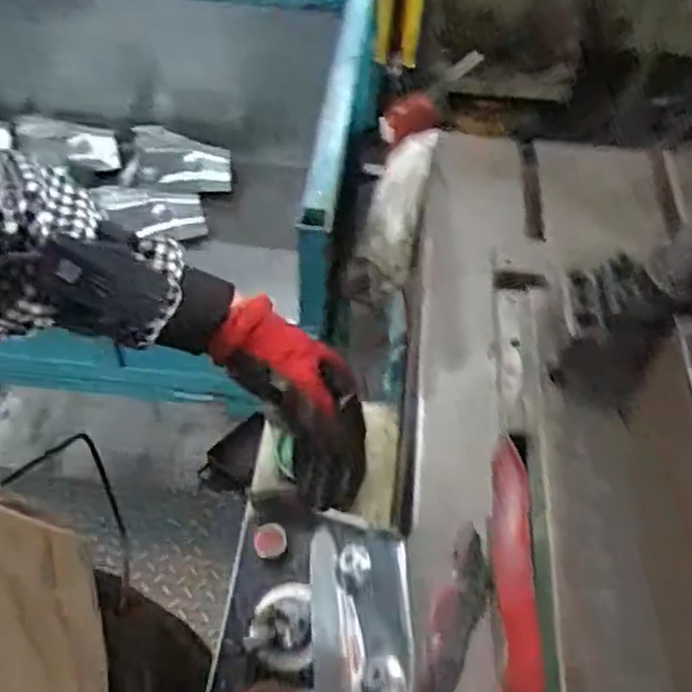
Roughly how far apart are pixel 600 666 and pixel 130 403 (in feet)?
4.98

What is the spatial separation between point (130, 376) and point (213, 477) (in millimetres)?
573

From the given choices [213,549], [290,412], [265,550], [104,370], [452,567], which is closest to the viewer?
[290,412]

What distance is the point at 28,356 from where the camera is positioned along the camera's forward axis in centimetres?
120.0

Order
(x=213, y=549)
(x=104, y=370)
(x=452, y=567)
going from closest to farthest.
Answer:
(x=452, y=567) < (x=104, y=370) < (x=213, y=549)

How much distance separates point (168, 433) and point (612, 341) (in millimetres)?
1423

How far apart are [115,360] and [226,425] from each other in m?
0.59

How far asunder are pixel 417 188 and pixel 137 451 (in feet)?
3.68

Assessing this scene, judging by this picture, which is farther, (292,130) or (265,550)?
(292,130)

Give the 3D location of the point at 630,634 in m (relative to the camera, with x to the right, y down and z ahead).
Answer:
(0.177, 0.180, 0.463)

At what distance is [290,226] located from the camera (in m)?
1.51

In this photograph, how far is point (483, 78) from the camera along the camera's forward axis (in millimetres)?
2535

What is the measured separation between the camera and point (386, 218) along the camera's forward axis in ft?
3.37

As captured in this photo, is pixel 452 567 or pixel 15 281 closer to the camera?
pixel 15 281

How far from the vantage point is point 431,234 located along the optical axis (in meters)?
0.95

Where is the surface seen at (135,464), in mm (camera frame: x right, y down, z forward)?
(-515, 290, 1812)

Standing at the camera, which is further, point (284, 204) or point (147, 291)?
point (284, 204)

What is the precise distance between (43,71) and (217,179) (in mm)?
430

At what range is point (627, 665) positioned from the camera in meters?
0.46

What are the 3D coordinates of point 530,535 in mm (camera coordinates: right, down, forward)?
(138, 141, 553)

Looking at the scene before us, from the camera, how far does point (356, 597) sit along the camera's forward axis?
594mm

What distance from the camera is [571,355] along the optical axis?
568mm

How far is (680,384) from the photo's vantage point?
48.5 centimetres
